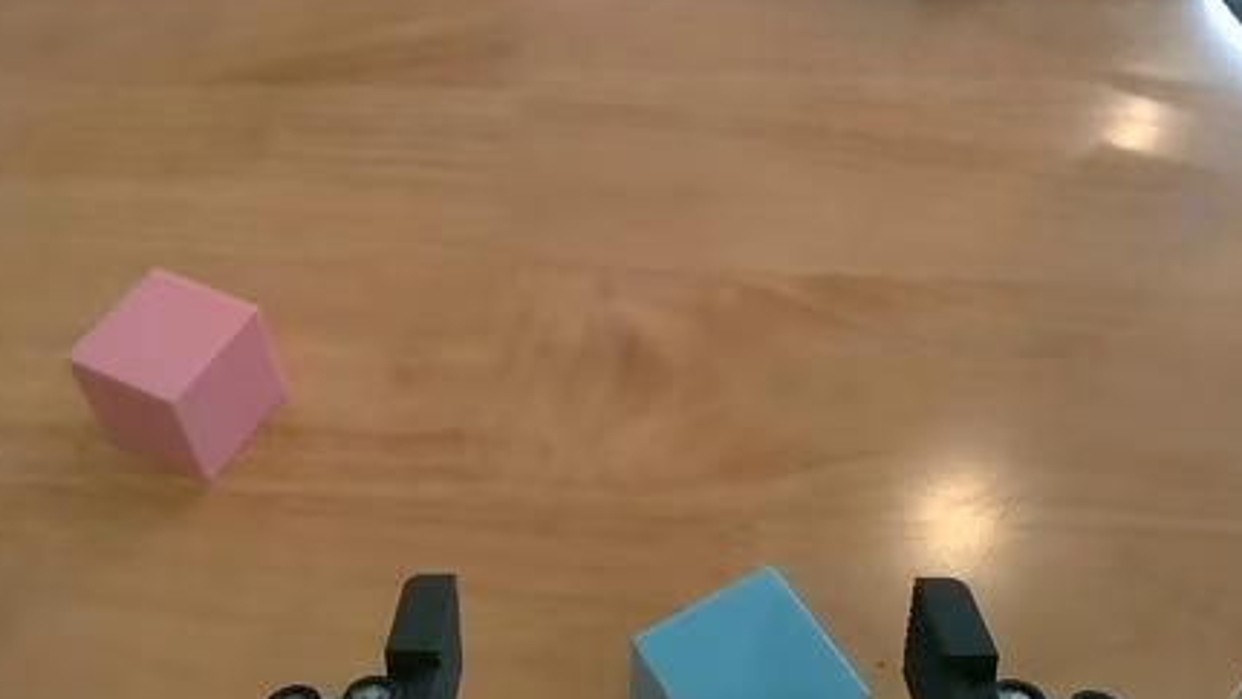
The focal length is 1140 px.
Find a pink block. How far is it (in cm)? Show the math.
Pixel: (180, 371)
Edge pixels: (110, 310), (254, 435)
Span in pixels = √((254 − 110)² + (435 − 310)²) = 191 px
Physical span ≈ 4.2 cm
Distance = focal length × physical span / span in pixels = 1140 × 4.2 / 191 = 25.1 cm
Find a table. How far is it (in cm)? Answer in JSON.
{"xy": [573, 53], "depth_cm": 36.7}
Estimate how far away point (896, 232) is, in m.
0.31
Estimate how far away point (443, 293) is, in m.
0.30
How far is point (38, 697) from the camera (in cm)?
22.2
